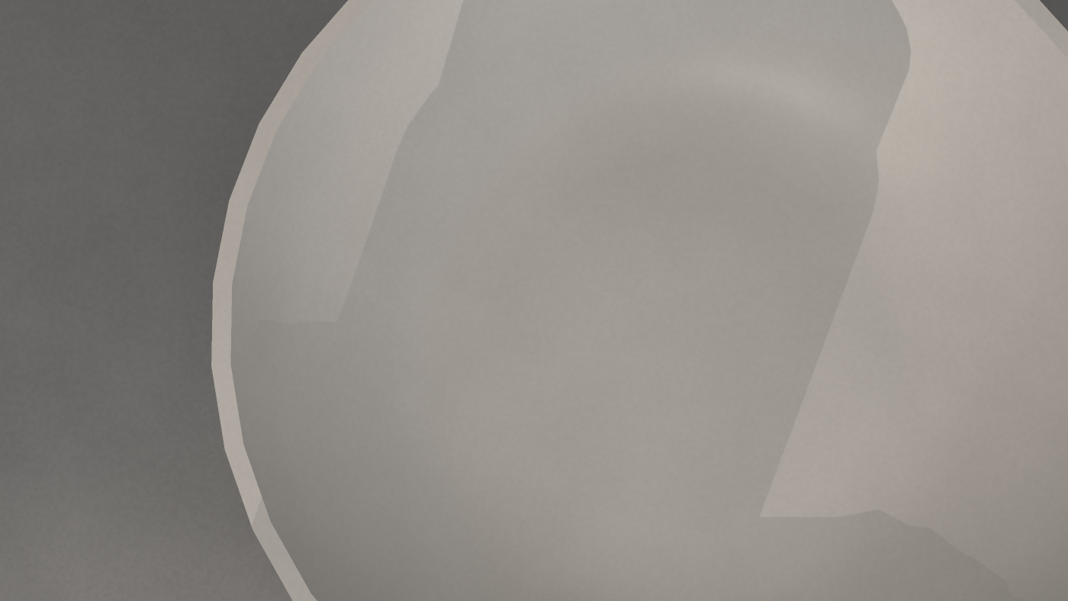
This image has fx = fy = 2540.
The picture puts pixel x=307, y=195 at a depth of 40.7 cm.
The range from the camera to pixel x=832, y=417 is 41.8 cm.
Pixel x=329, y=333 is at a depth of 41.0 cm.
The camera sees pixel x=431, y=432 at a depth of 41.6 cm.
